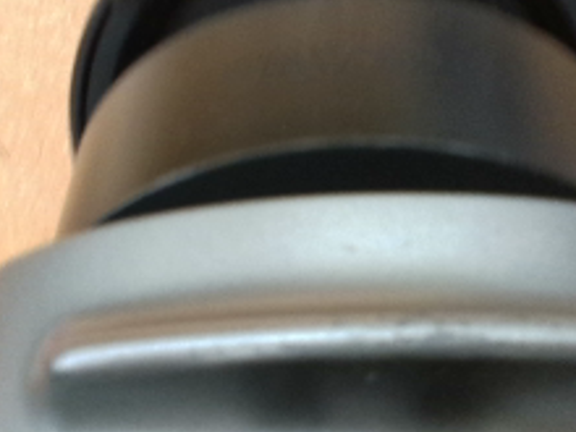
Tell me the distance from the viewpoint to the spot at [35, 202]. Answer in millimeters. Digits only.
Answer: 511
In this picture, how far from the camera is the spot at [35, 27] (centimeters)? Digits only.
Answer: 44.9
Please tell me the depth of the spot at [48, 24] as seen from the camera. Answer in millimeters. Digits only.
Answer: 448
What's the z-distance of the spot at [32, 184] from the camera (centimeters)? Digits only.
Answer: 50.4
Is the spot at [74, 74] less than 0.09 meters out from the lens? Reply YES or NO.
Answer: NO
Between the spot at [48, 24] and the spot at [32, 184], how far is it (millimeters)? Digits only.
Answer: 107
